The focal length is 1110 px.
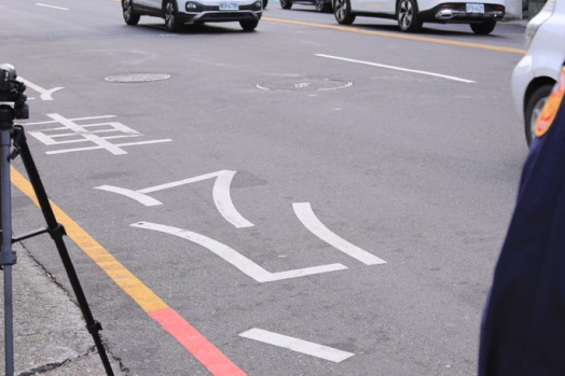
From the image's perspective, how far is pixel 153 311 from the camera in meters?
5.26

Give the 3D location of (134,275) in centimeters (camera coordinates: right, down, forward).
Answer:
(-76, 45, 582)

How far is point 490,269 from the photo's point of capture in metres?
5.72

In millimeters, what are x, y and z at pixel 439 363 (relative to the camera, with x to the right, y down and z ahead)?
(637, 710, 4554)

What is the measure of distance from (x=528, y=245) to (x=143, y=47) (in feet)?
54.8

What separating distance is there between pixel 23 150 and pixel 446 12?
59.3 feet

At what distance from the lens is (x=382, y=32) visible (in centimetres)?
2094

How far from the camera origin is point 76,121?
1075 cm

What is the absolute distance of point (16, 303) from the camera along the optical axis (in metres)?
5.43

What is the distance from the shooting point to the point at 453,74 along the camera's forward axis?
13676 millimetres

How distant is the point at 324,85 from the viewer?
42.1 ft

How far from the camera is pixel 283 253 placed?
6.12 metres

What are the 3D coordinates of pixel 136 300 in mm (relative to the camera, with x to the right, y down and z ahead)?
(-700, 535, 5429)

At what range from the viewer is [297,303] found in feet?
17.4

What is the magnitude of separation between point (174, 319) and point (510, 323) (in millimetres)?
3505

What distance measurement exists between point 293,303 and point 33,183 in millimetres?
2057
